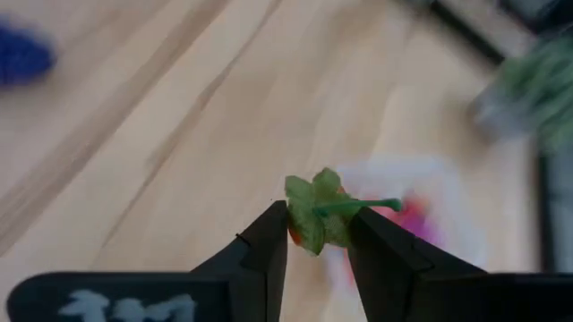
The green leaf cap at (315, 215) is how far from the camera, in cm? Estimated at 9.8 cm.
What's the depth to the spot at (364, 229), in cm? I'd estimate 8.2 cm.
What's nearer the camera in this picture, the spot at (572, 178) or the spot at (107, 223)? the spot at (107, 223)
